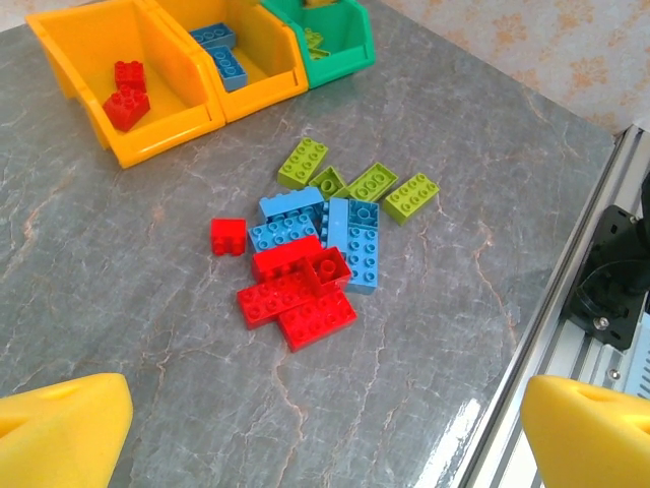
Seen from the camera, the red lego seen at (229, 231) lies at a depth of 36.8 cm.
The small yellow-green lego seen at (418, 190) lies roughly 38.6 cm from the fingertips.
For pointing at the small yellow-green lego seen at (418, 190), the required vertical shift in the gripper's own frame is down.
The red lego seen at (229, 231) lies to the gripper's left.
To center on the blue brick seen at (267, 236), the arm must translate left.
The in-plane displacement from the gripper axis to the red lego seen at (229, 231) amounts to 8.9 cm to the left and 7.7 cm down.
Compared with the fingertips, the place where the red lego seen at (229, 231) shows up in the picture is higher.
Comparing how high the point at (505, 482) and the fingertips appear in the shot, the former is lower.
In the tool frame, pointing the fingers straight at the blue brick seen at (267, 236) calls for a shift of 5.6 cm to the left and 8.8 cm down.
